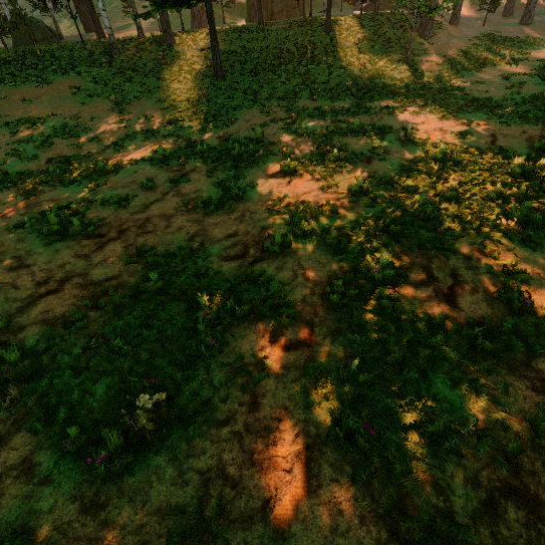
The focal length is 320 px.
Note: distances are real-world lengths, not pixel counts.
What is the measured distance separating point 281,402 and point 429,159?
999cm

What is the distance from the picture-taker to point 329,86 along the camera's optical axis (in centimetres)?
1891

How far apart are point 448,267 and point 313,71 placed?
17960 millimetres

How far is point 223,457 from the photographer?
4.46m

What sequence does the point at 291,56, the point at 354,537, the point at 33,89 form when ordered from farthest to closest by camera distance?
the point at 291,56
the point at 33,89
the point at 354,537

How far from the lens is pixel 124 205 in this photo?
10.1m

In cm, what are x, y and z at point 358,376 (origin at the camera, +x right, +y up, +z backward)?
(132, -158, -494)

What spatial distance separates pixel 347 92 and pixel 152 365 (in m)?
18.6

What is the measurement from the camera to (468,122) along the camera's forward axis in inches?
508

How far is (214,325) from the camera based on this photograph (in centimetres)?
625

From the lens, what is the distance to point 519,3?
113 ft

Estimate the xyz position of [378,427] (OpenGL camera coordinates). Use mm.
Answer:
(1481, -2135, -4537)

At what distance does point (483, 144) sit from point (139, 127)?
50.1 ft

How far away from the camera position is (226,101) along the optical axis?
57.6ft

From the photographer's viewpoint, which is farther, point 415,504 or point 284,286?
point 284,286

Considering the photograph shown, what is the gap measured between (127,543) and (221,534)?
1.07 meters

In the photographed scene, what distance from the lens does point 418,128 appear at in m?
12.9

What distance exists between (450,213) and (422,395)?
5570mm

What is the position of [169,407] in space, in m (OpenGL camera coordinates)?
(-1.58, -2.06, -5.05)

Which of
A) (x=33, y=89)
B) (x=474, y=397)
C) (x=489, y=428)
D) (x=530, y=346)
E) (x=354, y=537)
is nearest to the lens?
(x=354, y=537)

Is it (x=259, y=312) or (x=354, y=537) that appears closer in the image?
(x=354, y=537)

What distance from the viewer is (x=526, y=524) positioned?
12.0ft

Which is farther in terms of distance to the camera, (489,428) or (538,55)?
(538,55)
